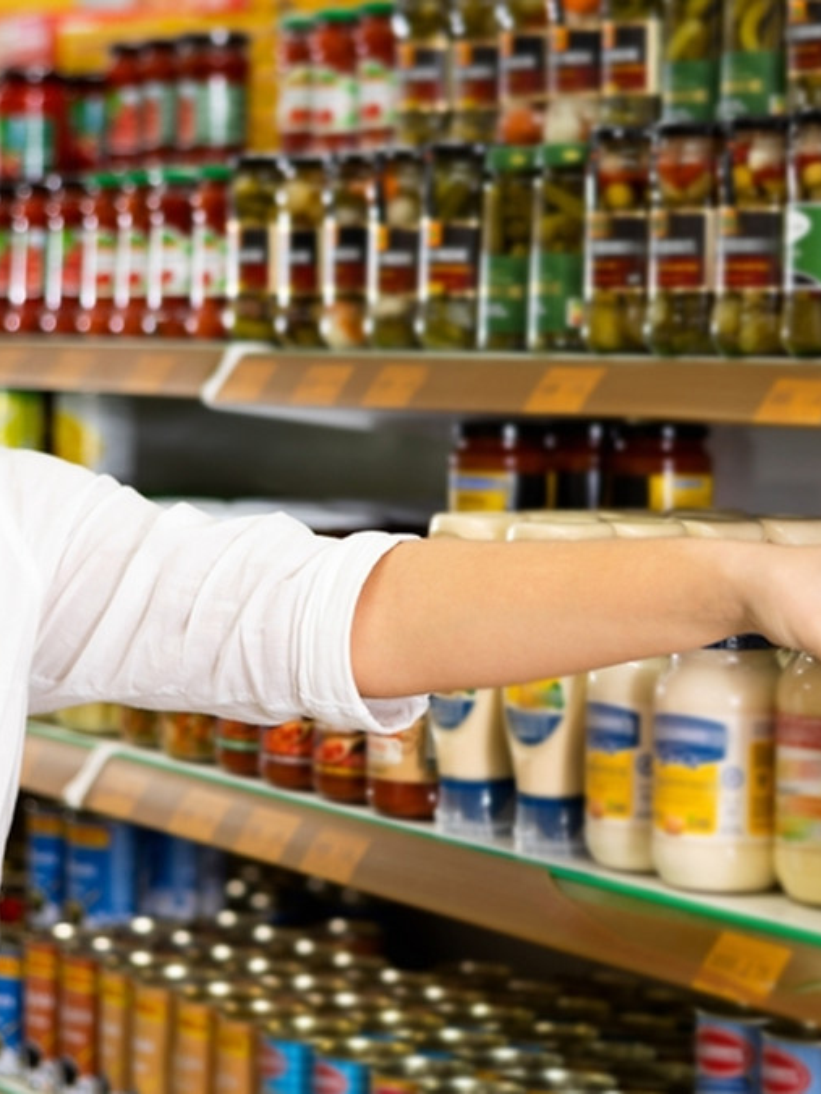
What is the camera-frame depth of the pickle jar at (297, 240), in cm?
246.5
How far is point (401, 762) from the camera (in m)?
2.189
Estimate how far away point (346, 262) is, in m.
2.395
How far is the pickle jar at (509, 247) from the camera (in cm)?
217.6
